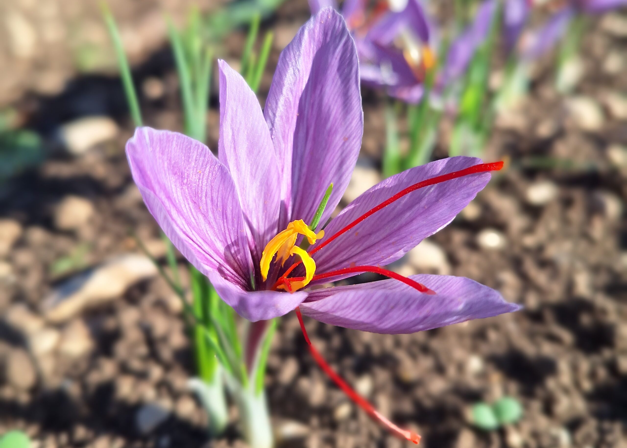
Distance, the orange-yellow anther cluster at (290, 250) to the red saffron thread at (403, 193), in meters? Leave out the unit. 0.017
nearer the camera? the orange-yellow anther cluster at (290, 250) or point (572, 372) orange-yellow anther cluster at (290, 250)
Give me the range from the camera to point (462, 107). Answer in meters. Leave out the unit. 0.188
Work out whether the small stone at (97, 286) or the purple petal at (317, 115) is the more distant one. small stone
